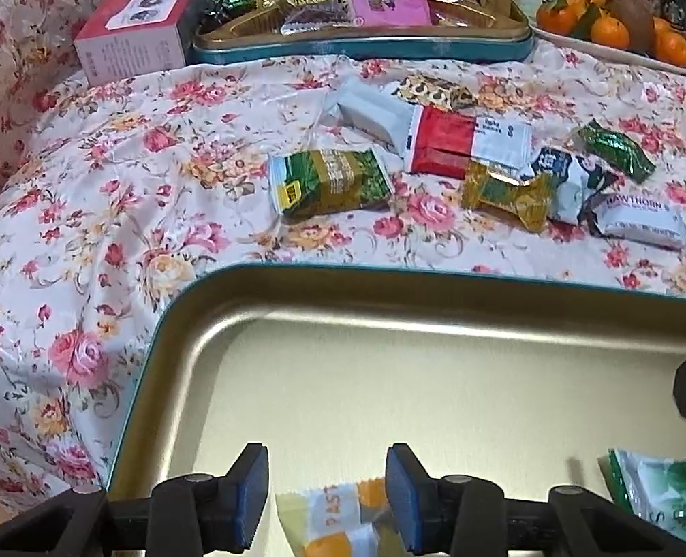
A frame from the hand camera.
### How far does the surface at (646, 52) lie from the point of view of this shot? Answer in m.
The depth is 0.416 m.

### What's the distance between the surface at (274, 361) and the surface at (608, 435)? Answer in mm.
I get 154 mm.

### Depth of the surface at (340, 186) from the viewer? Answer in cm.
About 27.5 cm from the camera.

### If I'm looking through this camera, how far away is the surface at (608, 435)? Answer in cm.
Around 19.3 cm.

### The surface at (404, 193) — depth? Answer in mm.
I'd estimate 295 mm.

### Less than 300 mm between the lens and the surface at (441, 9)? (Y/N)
N

